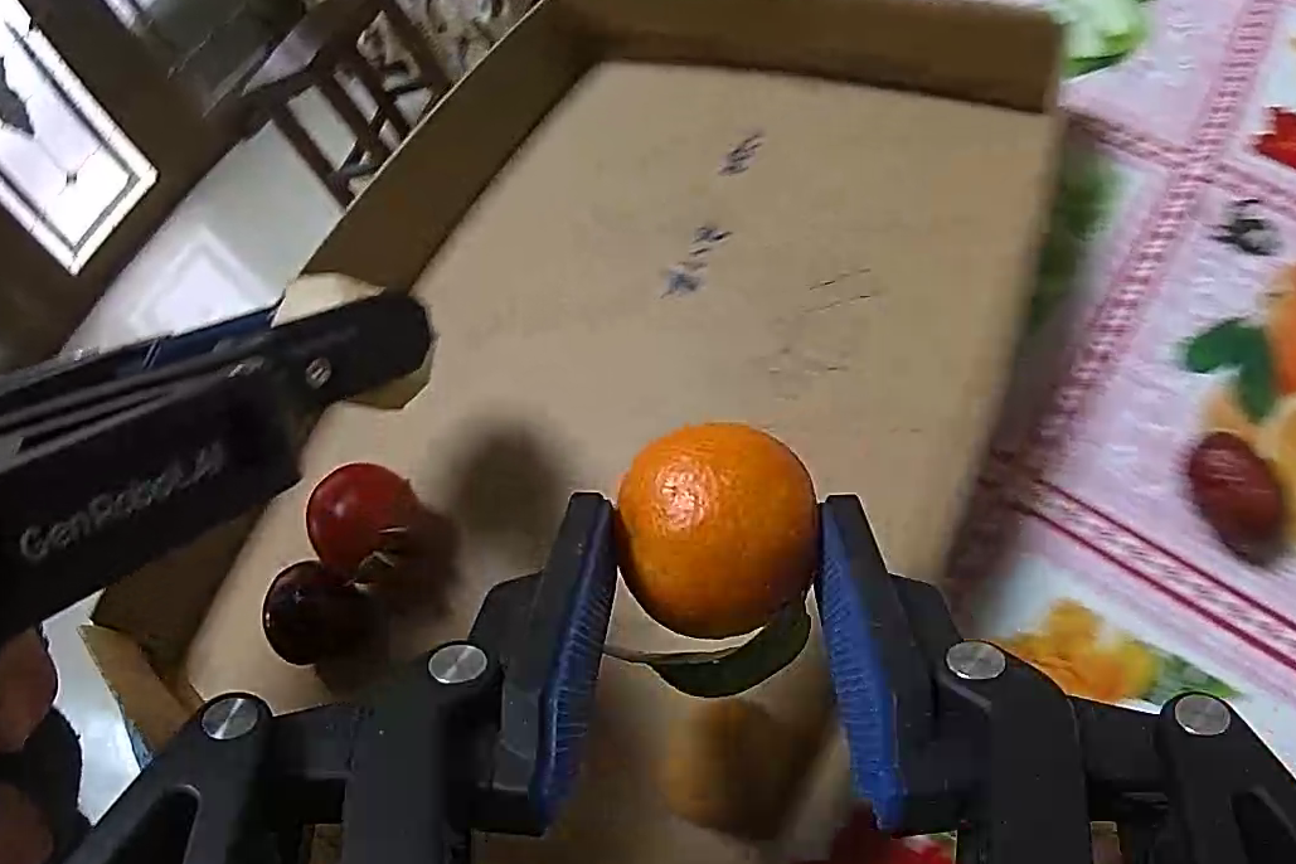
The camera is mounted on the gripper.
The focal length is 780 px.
If a sheet slid horizontally across the camera's lens and covered the tomato at [357, 504] before the orange at [713, 504], which side did it come in from, left or right?
=> left
Suppose the orange at [713, 504] gets packed so it sits right over the tomato at [357, 504]. In the photo, does the orange at [713, 504] move right or left?
=> left
